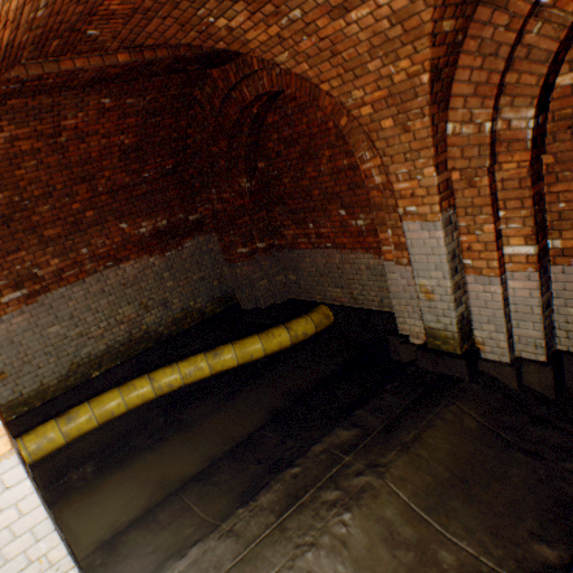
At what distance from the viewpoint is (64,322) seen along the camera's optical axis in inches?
262

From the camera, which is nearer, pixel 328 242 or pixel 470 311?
pixel 470 311

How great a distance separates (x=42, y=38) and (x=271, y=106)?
4.09m

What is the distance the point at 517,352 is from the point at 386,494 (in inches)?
89.6

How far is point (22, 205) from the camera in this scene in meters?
5.90

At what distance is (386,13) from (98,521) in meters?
5.90

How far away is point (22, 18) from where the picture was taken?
241cm

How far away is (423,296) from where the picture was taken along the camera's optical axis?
4896 millimetres

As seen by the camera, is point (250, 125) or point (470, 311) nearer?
point (470, 311)

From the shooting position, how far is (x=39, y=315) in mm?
6402

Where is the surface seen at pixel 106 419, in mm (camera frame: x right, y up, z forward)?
(-2765, -2041, 6131)

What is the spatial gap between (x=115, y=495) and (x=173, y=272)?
158 inches

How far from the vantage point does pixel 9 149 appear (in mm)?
5289

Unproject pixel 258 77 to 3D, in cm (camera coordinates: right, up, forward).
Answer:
(-42, 294, 592)

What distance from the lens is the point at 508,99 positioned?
382 cm

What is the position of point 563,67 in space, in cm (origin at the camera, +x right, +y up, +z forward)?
(232, 185, 374)

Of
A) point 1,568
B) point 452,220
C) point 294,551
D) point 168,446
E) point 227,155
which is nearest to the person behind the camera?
point 1,568

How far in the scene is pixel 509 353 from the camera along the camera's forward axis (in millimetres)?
4693

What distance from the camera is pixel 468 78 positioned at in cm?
385

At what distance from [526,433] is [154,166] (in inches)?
256

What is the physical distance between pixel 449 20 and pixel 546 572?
13.7ft

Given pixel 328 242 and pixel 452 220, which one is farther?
pixel 328 242

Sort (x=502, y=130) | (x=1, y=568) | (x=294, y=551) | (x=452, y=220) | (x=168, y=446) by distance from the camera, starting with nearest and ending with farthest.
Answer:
(x=1, y=568)
(x=294, y=551)
(x=502, y=130)
(x=452, y=220)
(x=168, y=446)
